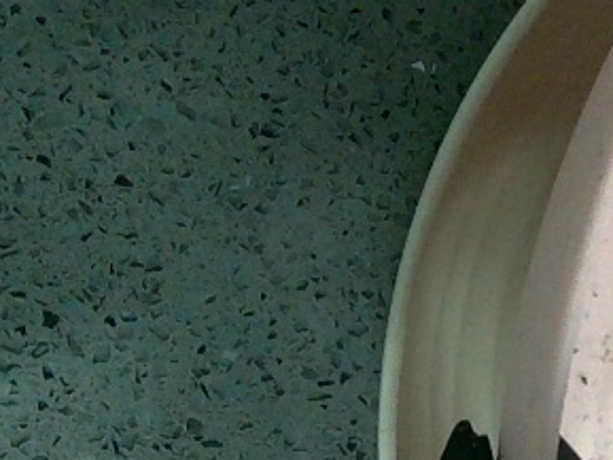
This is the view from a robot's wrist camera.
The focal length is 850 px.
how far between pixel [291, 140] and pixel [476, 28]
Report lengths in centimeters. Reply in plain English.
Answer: The vector from pixel [291, 140] to pixel [476, 28] has a length of 3.9 centimeters.
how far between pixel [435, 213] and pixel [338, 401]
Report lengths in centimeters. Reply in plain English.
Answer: The vector from pixel [435, 213] to pixel [338, 401] has a length of 4.1 centimeters.
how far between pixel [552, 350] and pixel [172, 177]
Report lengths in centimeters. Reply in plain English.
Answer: The vector from pixel [552, 350] to pixel [172, 177] has a length of 8.2 centimeters.
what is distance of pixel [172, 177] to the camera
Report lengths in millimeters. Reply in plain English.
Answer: Relative to the camera, pixel [172, 177] sits at a depth of 144 millimeters.
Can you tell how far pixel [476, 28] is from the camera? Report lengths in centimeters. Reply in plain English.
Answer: The estimated depth of pixel [476, 28] from the camera is 15.2 centimeters.
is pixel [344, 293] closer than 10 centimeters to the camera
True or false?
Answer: false
